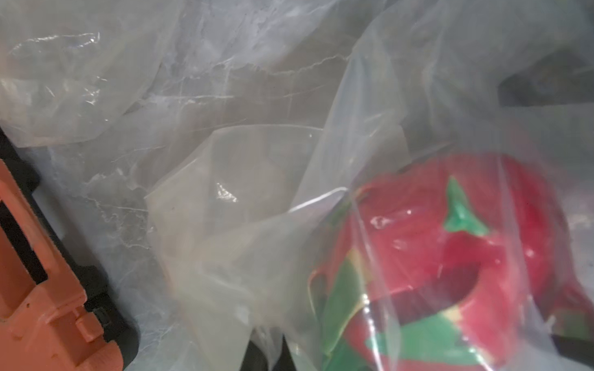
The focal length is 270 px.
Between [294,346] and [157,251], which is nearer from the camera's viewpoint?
[294,346]

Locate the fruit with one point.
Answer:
(447,265)

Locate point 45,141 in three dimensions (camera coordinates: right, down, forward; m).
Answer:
(-0.245, -0.040, 0.240)

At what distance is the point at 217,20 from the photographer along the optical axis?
0.701 ft

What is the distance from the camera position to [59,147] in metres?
0.24

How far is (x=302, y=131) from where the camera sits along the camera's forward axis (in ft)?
0.67

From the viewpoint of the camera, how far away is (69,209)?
0.24 metres

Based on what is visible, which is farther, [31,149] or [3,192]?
[31,149]

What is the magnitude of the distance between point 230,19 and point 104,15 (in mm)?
123

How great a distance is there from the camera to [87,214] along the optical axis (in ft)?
0.77

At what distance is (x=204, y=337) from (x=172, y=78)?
20.4 centimetres

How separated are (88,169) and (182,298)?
0.14 metres

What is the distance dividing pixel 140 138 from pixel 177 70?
0.06 metres

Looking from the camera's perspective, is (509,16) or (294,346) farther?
(509,16)

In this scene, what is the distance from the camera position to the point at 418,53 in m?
0.20

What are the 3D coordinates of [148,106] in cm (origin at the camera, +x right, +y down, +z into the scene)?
(-12.9, -6.3, 22.4)

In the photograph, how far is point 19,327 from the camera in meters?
0.18

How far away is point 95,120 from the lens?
0.23 m
